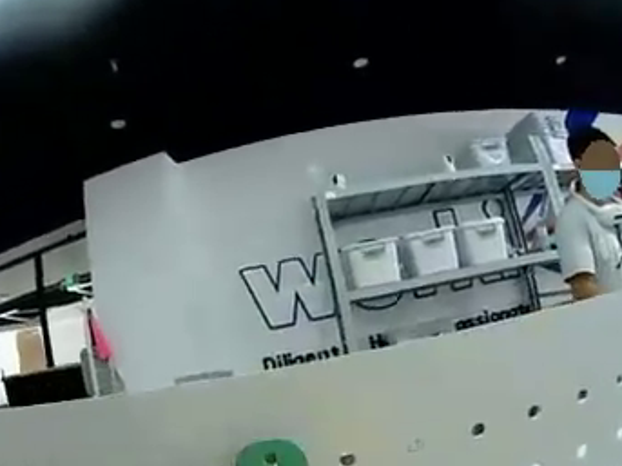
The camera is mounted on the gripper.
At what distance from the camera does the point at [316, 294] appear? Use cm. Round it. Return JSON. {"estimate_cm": 257}
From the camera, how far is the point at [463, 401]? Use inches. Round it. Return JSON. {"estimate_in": 5}
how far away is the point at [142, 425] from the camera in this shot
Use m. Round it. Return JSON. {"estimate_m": 0.13}
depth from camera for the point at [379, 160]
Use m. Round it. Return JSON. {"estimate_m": 2.81}
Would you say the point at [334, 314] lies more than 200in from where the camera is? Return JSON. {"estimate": false}
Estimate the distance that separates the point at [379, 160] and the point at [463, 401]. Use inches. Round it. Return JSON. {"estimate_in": 110}
